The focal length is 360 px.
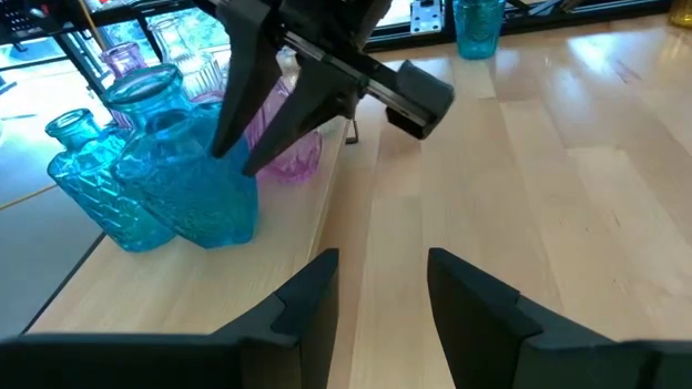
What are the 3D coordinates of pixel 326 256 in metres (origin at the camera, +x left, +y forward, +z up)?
(0.005, 0.098, -0.017)

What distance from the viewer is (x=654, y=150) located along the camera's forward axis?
32.6 cm

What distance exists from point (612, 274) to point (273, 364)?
283 millimetres

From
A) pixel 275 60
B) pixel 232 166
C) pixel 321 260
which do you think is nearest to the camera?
pixel 321 260

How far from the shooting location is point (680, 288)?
0.756 feet

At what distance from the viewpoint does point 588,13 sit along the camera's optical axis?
54.1 cm

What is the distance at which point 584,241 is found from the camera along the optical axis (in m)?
0.271

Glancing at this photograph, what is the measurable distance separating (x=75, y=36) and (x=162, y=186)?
267.8 centimetres

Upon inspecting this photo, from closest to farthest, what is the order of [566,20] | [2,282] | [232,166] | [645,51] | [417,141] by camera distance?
[232,166], [417,141], [645,51], [566,20], [2,282]

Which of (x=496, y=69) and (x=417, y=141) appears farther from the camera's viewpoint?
(x=496, y=69)

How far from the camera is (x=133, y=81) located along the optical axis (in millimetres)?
216

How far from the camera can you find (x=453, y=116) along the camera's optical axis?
16.86 inches

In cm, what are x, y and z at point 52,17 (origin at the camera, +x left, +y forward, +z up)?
(142.4, 175.2, 86.1)

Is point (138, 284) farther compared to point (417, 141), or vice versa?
point (417, 141)

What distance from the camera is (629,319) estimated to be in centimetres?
22.3

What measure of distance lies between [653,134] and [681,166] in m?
0.049

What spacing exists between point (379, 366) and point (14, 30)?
2557 millimetres

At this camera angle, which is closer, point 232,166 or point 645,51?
point 232,166

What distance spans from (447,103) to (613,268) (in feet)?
0.595

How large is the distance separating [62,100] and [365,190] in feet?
12.994

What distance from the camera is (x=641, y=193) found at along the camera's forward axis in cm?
29.3

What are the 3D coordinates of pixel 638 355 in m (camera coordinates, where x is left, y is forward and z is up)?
(-0.030, 0.037, -0.017)

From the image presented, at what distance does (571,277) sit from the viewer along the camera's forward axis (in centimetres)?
25.1
